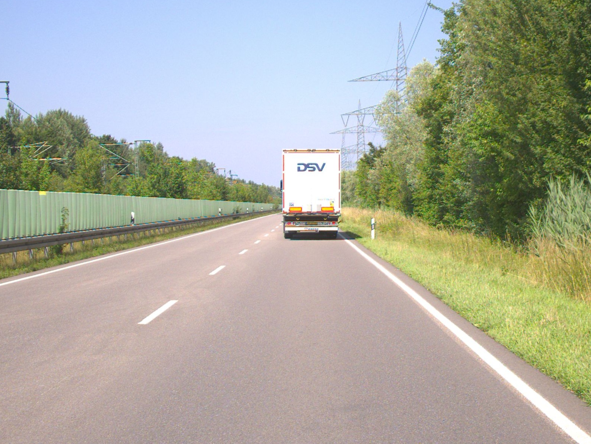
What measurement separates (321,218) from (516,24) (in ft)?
61.6

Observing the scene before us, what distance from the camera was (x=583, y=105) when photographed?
32197 millimetres

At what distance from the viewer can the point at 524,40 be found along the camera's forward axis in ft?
125

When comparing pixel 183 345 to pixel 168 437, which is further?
pixel 183 345

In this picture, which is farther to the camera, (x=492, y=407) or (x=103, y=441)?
(x=492, y=407)

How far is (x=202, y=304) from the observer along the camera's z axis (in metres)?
19.2

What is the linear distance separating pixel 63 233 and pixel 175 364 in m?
23.8

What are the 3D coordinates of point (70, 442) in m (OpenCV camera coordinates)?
(-1.43, 1.39, 8.16)

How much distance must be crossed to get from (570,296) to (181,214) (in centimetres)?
5086

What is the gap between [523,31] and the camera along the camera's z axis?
126ft

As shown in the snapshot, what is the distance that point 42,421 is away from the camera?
892cm

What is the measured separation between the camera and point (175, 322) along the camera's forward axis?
16.3 m

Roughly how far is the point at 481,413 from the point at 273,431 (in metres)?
1.64

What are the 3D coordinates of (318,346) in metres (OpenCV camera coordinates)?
(0.24, 1.30, 13.50)

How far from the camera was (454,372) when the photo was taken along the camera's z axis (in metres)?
11.5

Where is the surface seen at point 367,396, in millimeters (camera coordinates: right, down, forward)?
(562, 1357, 10012)

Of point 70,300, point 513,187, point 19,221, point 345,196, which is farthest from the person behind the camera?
point 345,196

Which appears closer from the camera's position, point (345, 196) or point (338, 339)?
point (338, 339)

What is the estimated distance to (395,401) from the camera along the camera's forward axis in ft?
32.4

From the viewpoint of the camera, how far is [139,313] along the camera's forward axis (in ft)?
57.8

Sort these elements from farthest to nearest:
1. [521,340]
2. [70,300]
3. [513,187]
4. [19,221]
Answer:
[513,187]
[19,221]
[70,300]
[521,340]

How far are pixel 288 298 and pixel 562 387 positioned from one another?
383 inches

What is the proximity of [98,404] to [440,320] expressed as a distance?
764 cm
